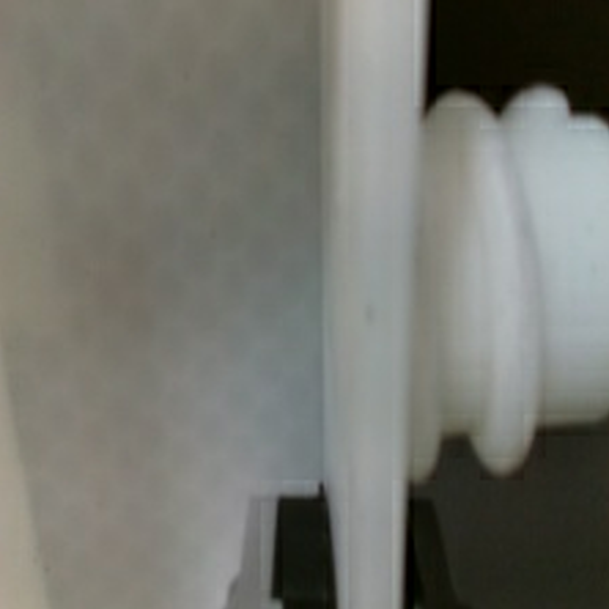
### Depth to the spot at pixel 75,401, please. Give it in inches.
Approx. 3.2 in.

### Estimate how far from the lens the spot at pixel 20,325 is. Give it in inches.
Approx. 3.0 in.

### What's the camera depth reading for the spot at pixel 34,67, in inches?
Approx. 2.4 in.

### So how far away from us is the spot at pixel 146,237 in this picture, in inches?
Approx. 2.9 in.

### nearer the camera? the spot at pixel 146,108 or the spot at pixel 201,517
The spot at pixel 146,108.

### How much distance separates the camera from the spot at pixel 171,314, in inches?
Approx. 3.1 in.

